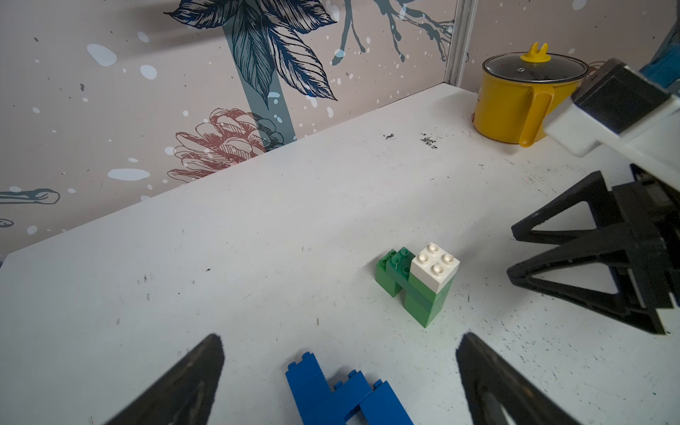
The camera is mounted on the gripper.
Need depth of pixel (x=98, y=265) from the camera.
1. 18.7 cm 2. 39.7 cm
2. 39.7 cm
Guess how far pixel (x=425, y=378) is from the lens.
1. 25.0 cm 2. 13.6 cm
1. 25.0 cm
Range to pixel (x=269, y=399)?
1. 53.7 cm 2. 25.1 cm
2. 25.1 cm
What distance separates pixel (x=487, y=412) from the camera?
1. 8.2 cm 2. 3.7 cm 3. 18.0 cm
1. 8.2 cm
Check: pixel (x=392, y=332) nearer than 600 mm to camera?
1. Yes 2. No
1. Yes
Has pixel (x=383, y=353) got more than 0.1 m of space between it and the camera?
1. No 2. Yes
2. Yes
